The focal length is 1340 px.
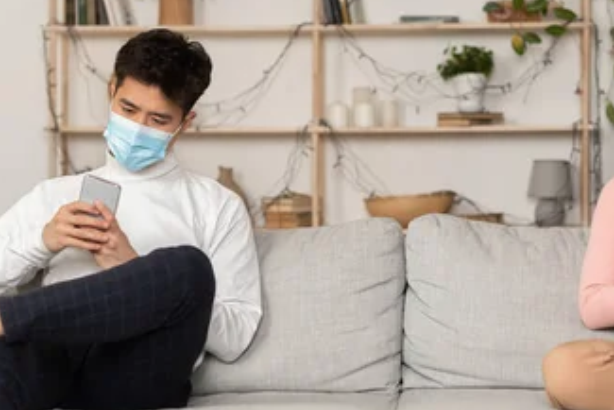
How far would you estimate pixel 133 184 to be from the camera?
106 inches

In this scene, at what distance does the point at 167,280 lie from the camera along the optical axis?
2304 millimetres

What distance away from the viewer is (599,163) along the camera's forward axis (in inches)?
194

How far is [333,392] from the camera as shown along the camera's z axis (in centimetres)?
276

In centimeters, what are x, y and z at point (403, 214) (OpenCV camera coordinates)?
(34, 3, 476)

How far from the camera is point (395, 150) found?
5.08 m

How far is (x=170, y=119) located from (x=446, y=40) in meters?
2.56

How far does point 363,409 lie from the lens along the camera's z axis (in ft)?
8.02

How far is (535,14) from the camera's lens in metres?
4.81

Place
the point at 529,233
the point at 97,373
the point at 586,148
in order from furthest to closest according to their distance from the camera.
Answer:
the point at 586,148
the point at 529,233
the point at 97,373

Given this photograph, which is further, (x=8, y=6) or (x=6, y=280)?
(x=8, y=6)

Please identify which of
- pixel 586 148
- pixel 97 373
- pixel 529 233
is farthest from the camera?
pixel 586 148

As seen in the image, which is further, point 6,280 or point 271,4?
point 271,4

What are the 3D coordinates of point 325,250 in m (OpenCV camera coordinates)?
(0.04, 0.10, 2.87)

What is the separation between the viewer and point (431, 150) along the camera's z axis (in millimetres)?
5062

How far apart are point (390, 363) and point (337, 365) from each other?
116 millimetres

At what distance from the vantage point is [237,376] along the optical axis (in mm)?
2749

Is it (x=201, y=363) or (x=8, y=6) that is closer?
(x=201, y=363)

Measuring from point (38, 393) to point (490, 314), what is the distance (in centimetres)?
94

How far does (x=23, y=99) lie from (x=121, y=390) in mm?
3041

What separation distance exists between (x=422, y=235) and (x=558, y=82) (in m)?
2.28

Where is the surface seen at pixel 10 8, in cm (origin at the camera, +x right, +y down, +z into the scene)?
(-114, -76, 526)

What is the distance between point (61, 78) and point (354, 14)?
3.82ft
